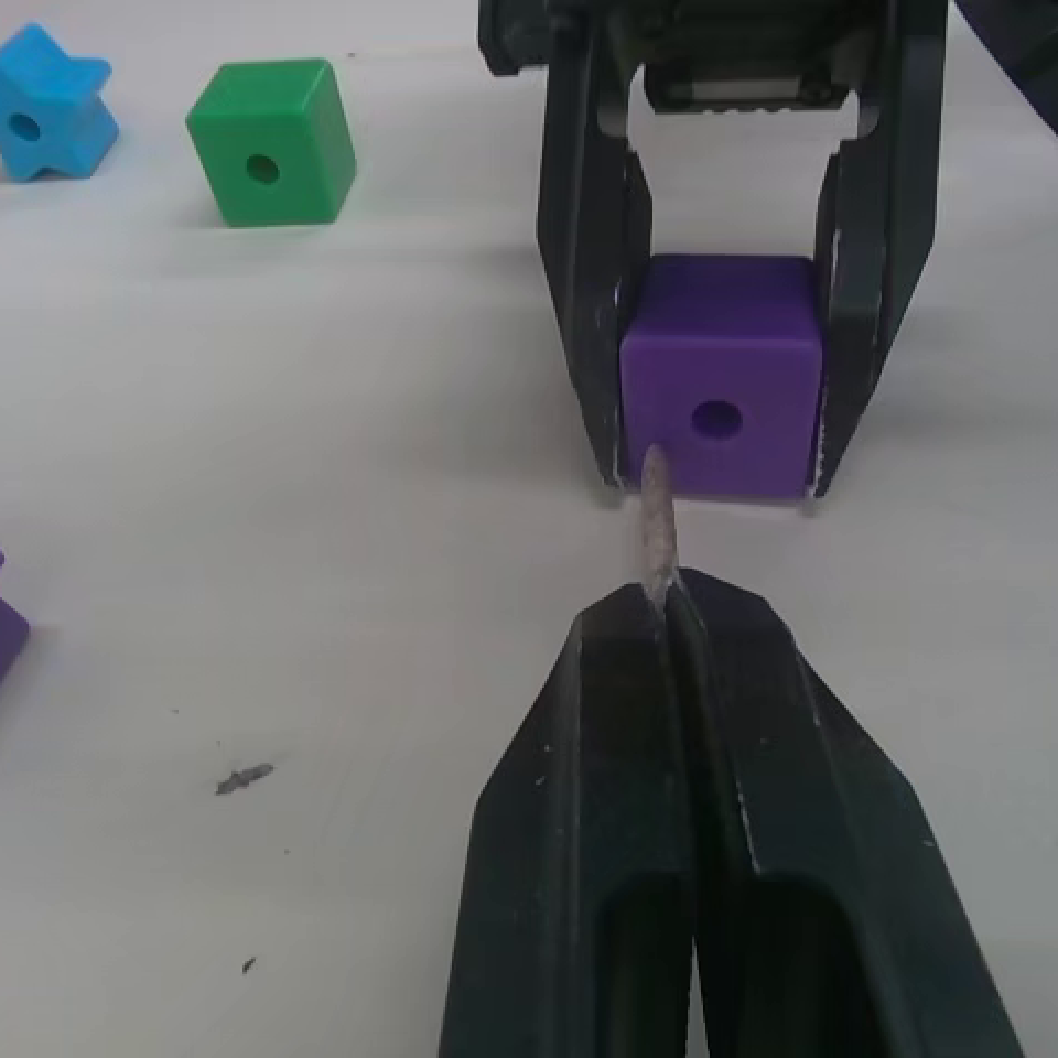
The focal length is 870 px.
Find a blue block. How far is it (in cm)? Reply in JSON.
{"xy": [38, 109], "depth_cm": 22.5}
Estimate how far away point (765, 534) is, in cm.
13.9
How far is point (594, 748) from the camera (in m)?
0.07
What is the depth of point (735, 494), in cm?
14.4
